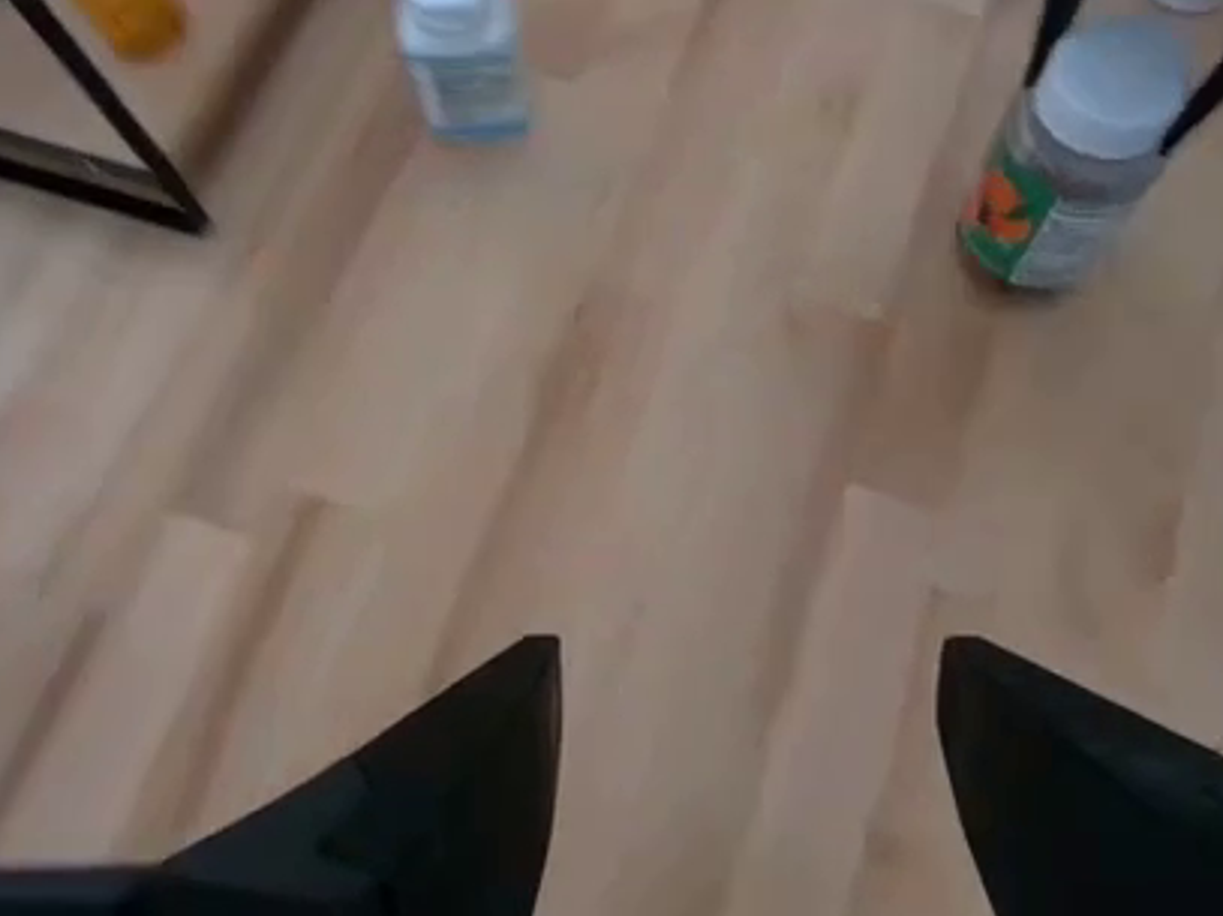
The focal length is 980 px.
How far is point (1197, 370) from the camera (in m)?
0.438
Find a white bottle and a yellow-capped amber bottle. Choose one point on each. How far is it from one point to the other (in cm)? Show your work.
White bottle: pixel (458, 16), depth ≈ 40.6 cm
Yellow-capped amber bottle: pixel (115, 10), depth ≈ 41.7 cm
Offset across the image ≈ 15.1 cm
Depth offset = 41.7 − 40.6 = 1.1 cm
Distance = √(offset across the image² + depth offset²) = √(15.1² + 1.1²) = 15.1 cm
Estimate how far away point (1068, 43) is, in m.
0.346
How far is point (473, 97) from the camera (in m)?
0.450
